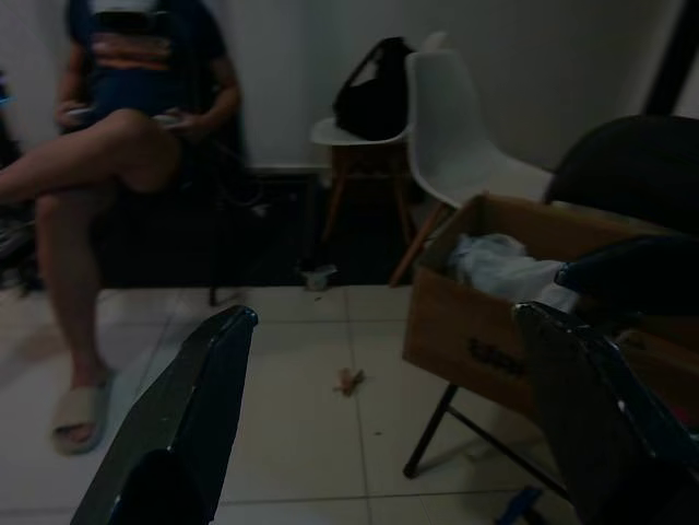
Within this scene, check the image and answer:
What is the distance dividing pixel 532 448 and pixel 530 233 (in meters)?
0.515

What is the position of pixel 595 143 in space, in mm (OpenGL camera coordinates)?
(486, 231, -891)

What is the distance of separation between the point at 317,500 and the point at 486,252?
0.598 m

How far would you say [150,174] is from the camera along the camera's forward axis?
1070 mm

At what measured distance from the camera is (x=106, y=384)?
3.663 feet

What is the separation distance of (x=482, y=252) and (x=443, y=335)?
188 mm

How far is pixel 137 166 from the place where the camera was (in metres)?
1.009

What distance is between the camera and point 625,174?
85.2cm

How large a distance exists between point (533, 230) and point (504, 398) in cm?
33.9

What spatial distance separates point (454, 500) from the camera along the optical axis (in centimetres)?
90.3

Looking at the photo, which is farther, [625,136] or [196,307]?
[196,307]

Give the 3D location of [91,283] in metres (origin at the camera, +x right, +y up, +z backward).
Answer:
(-0.614, -0.058, -1.040)

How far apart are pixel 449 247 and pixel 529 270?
0.139 meters

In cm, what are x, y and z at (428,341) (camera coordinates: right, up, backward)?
(11.8, -12.9, -70.1)

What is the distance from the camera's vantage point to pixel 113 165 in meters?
0.947

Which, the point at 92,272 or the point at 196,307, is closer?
the point at 92,272

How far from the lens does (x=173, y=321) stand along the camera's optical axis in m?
1.362

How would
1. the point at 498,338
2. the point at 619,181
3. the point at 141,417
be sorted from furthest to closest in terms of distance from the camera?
the point at 619,181 → the point at 498,338 → the point at 141,417

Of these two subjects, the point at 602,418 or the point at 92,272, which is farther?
the point at 92,272

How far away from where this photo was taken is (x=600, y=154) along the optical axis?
878 millimetres

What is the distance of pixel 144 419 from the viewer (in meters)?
0.070

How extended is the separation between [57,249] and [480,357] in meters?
0.902

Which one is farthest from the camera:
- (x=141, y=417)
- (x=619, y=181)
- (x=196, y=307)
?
(x=196, y=307)
